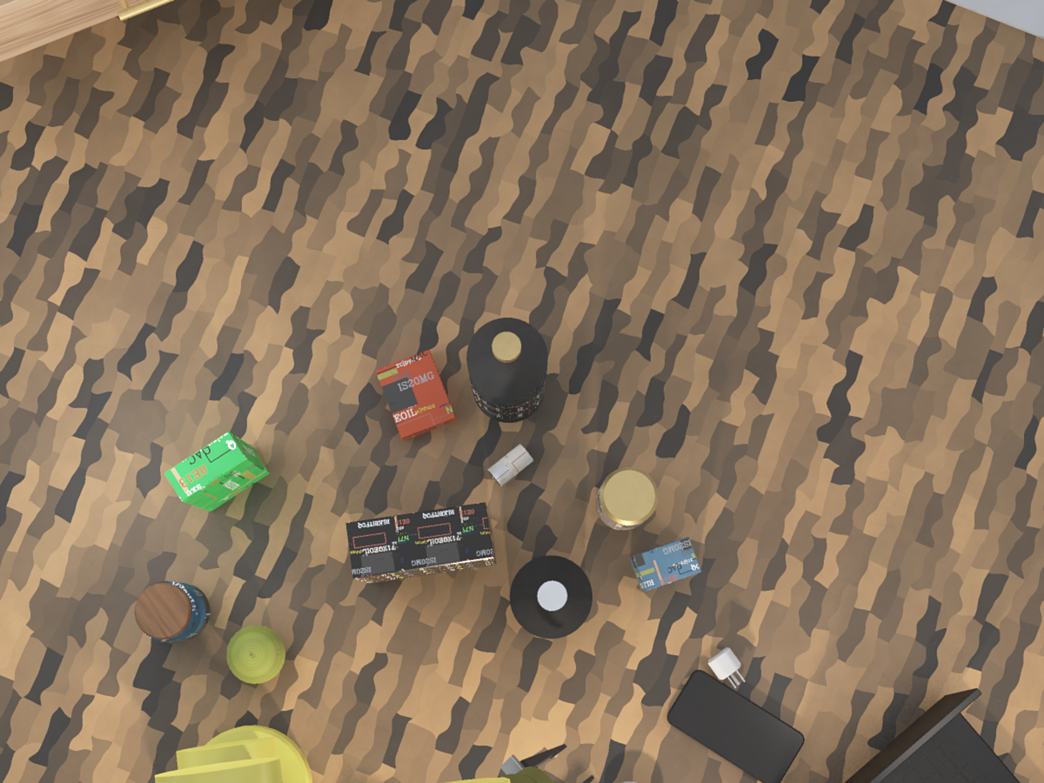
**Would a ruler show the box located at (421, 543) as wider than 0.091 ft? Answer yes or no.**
Yes

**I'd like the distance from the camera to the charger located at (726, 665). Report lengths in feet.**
6.6 ft

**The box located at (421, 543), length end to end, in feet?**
0.5 ft

